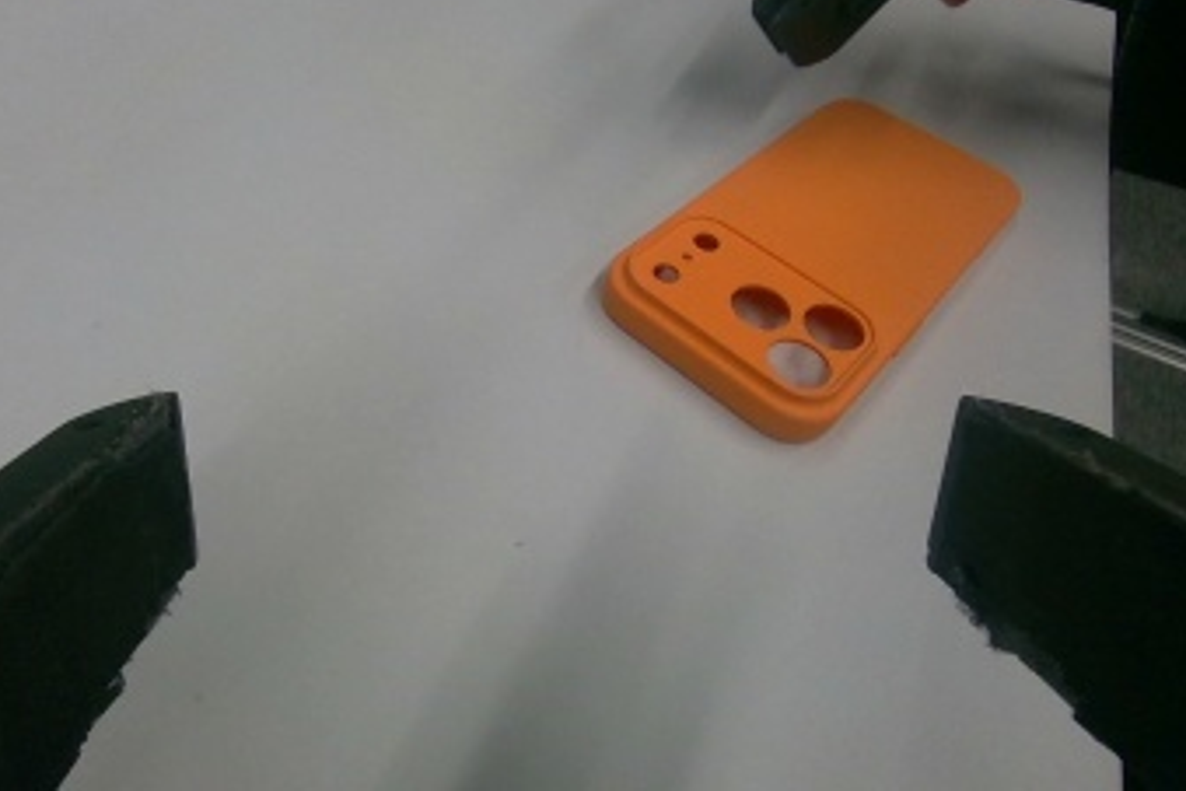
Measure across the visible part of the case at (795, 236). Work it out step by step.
Real span ~ 7.6 cm
Endpoints: (726, 175), (912, 339)
Apparent span = sqrt((912 - 726)**2 + (339 - 175)**2) = 248 px
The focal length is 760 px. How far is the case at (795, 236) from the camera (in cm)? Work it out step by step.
Distance from the camera = focal length * real span / apparent span = 760 * 7.6 / 248 = 23.3 cm
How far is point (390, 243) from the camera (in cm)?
23.3
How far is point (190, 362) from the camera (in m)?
0.199
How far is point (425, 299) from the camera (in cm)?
22.0
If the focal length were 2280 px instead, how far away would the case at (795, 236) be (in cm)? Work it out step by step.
Distance from the camera = focal length * real span / apparent span = 2280 * 7.6 / 248 = 69.9 cm
